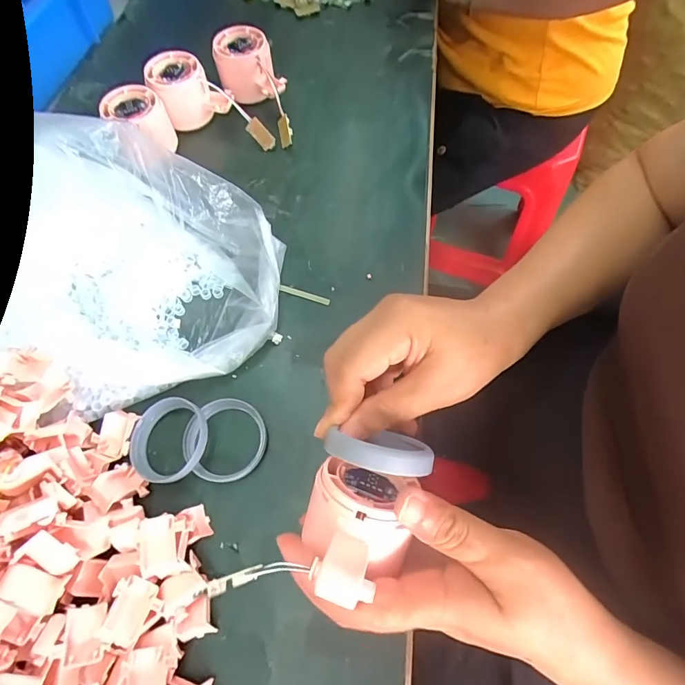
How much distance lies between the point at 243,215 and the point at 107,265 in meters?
0.123

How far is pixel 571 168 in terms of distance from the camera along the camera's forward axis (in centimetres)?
84.6

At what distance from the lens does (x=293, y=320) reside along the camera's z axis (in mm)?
353

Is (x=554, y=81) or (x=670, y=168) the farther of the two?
(x=554, y=81)

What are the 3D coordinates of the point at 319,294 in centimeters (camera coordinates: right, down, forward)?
(-2.0, -4.1, 35.9)

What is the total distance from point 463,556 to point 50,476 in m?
0.251

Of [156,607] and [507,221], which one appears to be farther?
[507,221]

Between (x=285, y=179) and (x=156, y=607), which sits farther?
(x=285, y=179)

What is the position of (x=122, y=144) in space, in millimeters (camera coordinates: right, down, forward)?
(-170, -153, 327)

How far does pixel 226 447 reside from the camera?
0.309m

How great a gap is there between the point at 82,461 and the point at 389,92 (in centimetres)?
45.5

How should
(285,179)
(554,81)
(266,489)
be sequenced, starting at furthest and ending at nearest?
(554,81) → (285,179) → (266,489)

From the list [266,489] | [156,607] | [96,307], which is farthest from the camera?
[96,307]

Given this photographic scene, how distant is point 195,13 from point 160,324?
50.4 centimetres

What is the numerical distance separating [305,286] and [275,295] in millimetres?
30

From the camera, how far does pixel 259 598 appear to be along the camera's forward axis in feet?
0.881

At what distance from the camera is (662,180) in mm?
307

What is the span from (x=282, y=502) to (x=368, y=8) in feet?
1.976

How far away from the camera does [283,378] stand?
0.326m

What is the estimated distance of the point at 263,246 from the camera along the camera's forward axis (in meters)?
0.360

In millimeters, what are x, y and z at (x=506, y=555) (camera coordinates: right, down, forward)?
(75, 97, 192)

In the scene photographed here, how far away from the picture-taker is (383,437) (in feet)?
0.815

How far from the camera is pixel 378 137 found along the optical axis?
42.3cm
